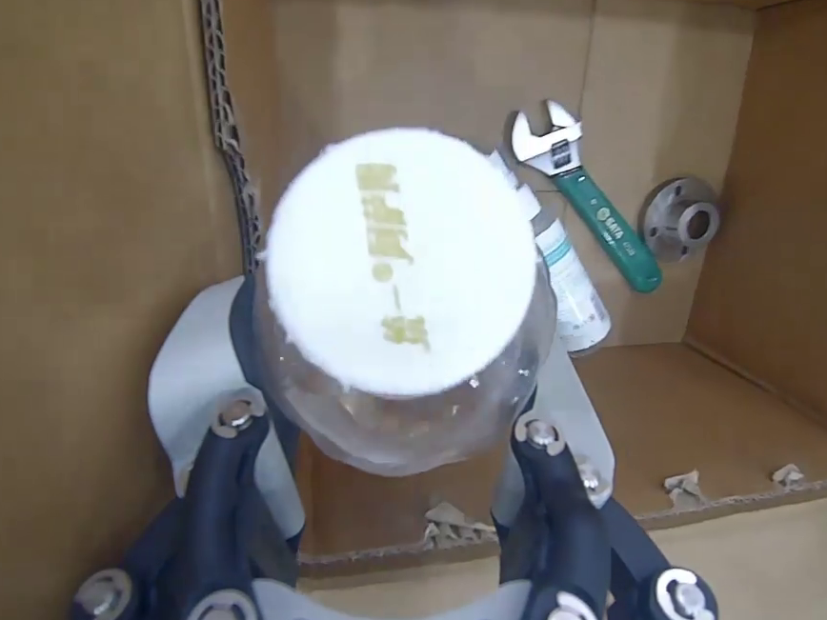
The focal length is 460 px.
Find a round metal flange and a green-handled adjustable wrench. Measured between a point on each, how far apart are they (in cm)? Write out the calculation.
Round metal flange: pixel (682, 215), depth ≈ 29.6 cm
Green-handled adjustable wrench: pixel (551, 152), depth ≈ 27.8 cm
Difference across the image ≈ 10.0 cm
Depth difference = 29.6 - 27.8 = 1.8 cm
Distance = √(difference across the image² + depth difference²) = √(10.0² + 1.8²) = 10.2 cm
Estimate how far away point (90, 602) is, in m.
0.074
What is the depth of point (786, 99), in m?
0.259
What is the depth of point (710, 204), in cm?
29.9
